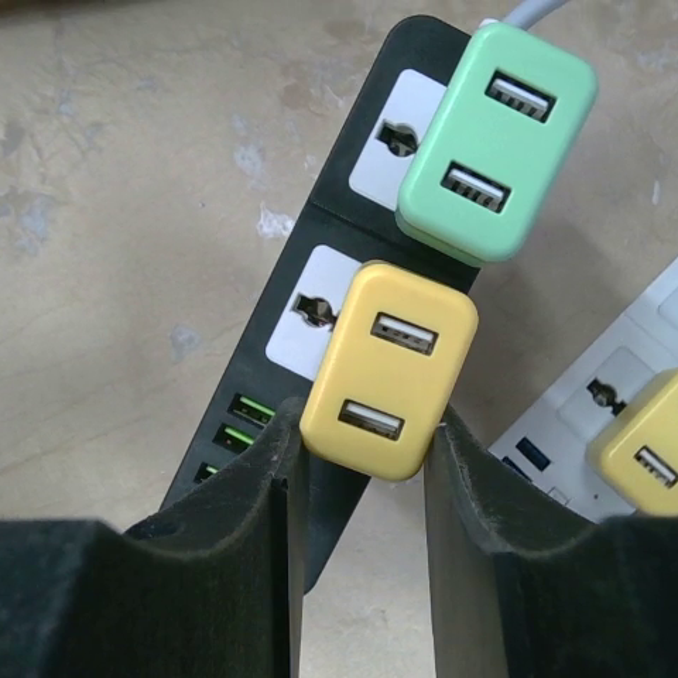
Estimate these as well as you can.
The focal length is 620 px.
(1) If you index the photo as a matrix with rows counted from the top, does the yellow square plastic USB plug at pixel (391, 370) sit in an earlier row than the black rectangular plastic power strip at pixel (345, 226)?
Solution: no
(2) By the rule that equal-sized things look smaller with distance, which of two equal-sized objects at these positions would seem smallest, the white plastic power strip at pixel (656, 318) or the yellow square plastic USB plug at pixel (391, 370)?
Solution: the white plastic power strip
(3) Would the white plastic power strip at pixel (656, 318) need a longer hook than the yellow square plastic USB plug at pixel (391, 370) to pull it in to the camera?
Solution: yes
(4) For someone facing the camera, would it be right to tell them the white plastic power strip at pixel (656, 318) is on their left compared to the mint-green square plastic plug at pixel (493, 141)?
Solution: yes
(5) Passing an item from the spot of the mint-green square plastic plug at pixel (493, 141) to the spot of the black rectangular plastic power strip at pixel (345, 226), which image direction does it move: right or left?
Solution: left
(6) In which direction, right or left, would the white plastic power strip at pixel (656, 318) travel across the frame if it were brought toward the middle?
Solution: left
